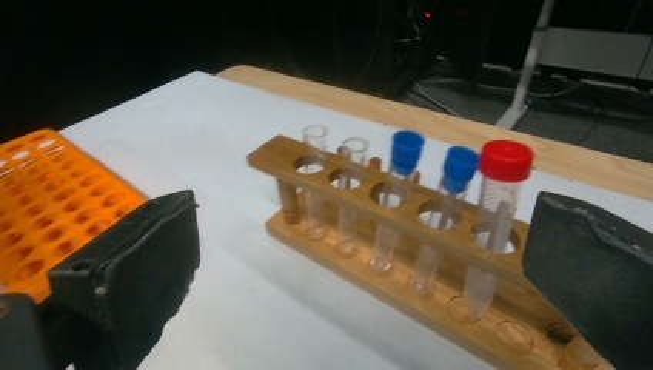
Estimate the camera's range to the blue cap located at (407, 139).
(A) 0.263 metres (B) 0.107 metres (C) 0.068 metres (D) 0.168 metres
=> (D) 0.168 metres
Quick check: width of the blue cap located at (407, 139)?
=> 0.013 metres
